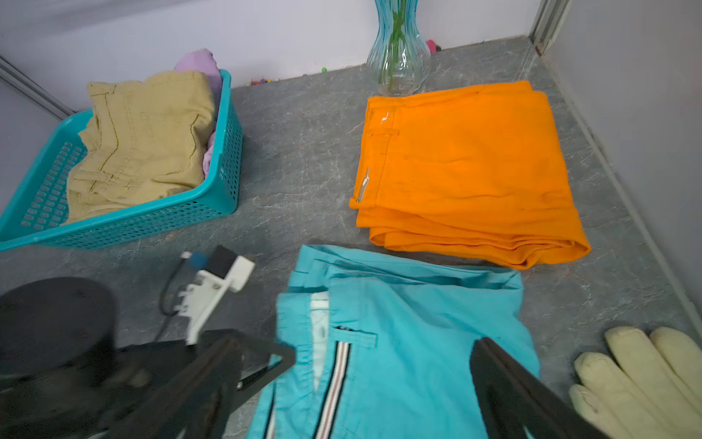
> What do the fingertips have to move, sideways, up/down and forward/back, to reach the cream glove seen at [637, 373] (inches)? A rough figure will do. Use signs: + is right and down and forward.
[11, 6, 4]
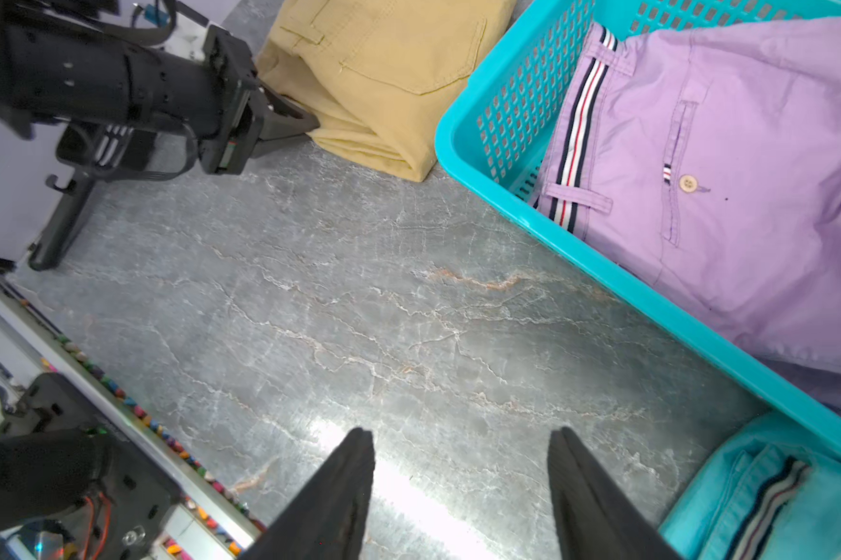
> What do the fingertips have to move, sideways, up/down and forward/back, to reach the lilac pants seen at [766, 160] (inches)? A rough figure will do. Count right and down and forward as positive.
[9, -2, 8]
